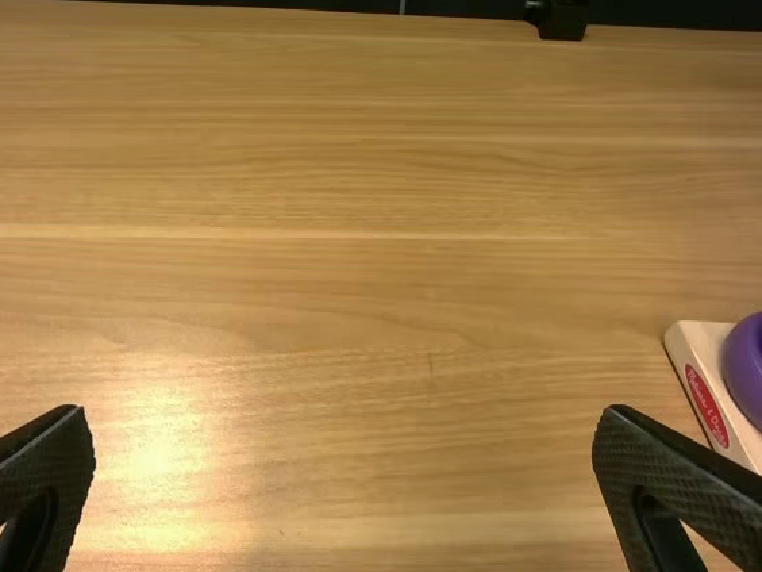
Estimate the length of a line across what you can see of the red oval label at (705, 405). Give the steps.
Real size ~ 3.8 cm
Edges: (685, 365), (726, 447)
Size in the image = sqrt((726 - 685)**2 + (447 - 365)**2) = 92 px
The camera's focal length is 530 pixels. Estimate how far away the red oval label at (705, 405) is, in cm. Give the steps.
Distance from the camera = focal length * real size / size in the image = 530 * 3.8 / 92 = 21.9 cm
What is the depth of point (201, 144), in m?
0.370
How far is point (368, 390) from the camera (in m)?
0.237
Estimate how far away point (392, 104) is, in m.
0.426
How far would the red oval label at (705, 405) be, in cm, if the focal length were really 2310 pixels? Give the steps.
Distance from the camera = focal length * real size / size in the image = 2310 * 3.8 / 92 = 95.4 cm
